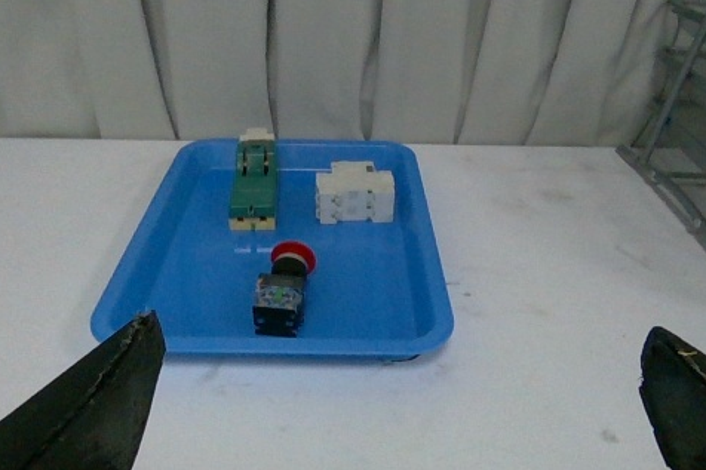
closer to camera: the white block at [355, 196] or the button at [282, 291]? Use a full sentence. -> Of the white block at [355, 196] and the button at [282, 291], the lower depth value goes to the button.
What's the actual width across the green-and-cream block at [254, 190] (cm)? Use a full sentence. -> In reality, the green-and-cream block at [254, 190] is 4.3 centimeters wide.
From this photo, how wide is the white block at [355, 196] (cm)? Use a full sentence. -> The width across the white block at [355, 196] works out to 7.7 centimeters.
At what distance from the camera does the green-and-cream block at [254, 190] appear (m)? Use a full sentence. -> The camera sees the green-and-cream block at [254, 190] at a depth of 0.600 meters.
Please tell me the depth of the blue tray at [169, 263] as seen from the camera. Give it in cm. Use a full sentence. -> Measured from the camera, the blue tray at [169, 263] is 53.6 centimeters away.
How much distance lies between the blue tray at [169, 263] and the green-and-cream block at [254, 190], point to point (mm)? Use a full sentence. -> Going straight from the blue tray at [169, 263] to the green-and-cream block at [254, 190] covers 114 millimeters.
